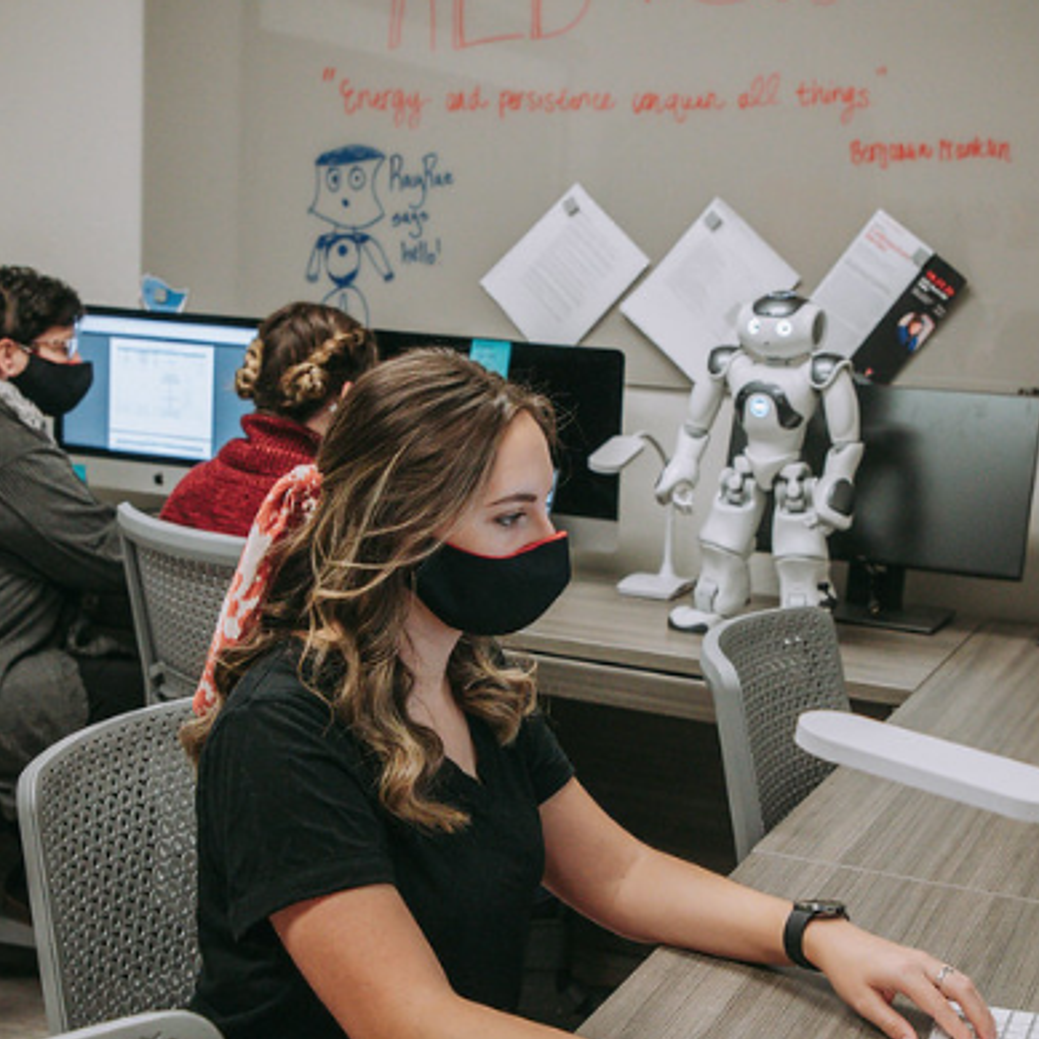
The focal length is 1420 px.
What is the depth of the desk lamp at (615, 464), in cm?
259.4
